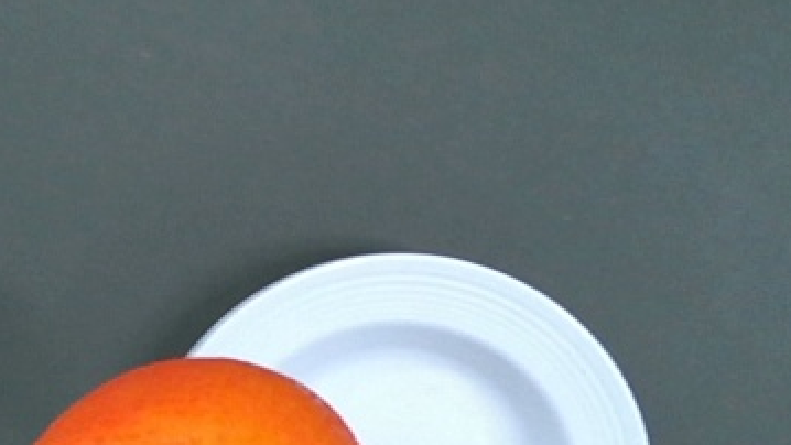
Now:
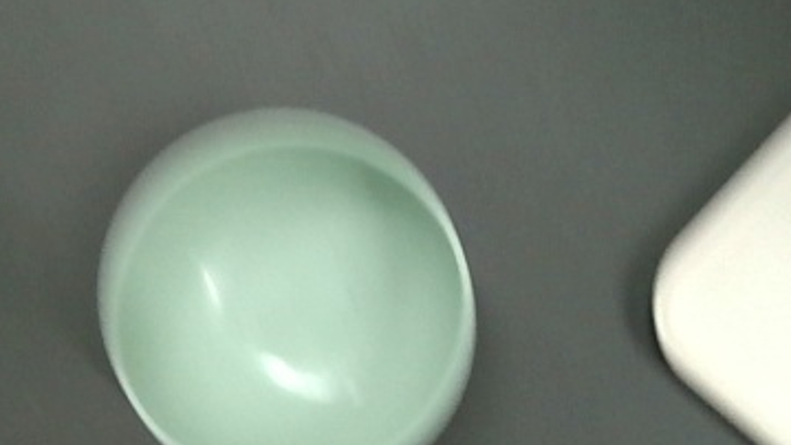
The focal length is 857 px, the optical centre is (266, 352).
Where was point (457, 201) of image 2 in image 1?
out of view
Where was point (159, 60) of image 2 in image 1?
out of view
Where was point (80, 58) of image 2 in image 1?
out of view
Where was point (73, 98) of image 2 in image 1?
out of view
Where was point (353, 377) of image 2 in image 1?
out of view
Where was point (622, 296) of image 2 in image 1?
out of view
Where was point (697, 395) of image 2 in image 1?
out of view
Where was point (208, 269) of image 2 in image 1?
out of view
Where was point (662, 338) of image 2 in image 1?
out of view
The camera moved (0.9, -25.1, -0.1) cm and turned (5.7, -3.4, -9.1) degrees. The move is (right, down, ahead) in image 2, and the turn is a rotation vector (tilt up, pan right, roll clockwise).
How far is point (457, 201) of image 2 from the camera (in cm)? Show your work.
In image 1: out of view, so can't triangulate
Depth by eye ≈ 34.7 cm
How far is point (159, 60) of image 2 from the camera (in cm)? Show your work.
In image 1: out of view, so can't triangulate
Depth by eye ≈ 36.2 cm
